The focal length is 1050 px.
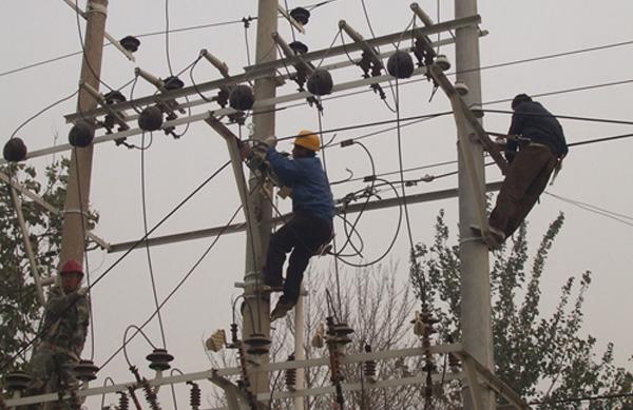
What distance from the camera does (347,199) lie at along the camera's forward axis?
1011 cm

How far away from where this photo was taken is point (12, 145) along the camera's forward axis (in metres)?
11.6

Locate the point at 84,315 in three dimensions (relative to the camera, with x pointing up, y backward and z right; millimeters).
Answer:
(-1086, -10328, -2271)

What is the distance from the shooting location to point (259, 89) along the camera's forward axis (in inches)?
390

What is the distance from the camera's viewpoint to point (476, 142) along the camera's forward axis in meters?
8.52

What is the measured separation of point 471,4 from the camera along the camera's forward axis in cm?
902

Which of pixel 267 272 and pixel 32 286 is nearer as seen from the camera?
pixel 267 272

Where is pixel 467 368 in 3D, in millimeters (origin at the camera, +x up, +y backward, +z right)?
(-1122, -7223, 1038)

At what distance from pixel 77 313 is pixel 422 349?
4325 mm

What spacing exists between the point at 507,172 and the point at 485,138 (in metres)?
0.47

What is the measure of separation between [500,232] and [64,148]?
531cm

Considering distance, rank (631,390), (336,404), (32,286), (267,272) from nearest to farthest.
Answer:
(336,404)
(267,272)
(32,286)
(631,390)

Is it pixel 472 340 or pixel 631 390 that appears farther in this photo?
pixel 631 390

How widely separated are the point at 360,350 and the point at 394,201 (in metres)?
11.5

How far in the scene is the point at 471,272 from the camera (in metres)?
8.08

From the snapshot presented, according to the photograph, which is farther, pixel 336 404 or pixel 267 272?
pixel 267 272

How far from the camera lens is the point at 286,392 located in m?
7.92

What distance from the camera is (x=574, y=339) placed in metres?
22.3

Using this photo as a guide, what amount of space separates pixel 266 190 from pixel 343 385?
213cm

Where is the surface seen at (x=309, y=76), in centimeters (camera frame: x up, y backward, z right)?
(118, -966, -6)

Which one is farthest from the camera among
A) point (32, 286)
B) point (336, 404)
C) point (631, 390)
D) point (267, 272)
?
point (631, 390)

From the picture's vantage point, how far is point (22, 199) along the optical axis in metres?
16.9

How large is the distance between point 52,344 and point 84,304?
1.61ft
